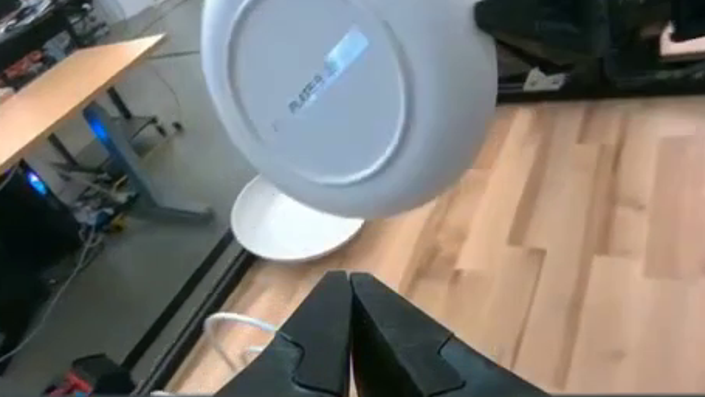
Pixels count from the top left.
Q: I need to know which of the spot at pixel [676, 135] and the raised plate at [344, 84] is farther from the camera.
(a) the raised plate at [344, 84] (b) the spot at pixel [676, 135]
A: (b)
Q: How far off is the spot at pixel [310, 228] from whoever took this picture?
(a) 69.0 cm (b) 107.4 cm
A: (a)
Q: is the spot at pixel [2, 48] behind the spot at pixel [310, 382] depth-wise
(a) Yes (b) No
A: (a)
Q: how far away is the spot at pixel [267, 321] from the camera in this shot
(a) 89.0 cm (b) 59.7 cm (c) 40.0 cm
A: (b)
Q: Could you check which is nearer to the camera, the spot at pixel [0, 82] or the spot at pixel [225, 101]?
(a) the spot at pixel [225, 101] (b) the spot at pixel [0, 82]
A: (a)
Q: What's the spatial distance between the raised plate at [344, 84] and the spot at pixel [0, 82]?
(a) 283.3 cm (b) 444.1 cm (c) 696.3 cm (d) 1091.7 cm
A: (a)
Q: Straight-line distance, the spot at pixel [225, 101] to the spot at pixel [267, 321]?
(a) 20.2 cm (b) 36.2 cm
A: (b)
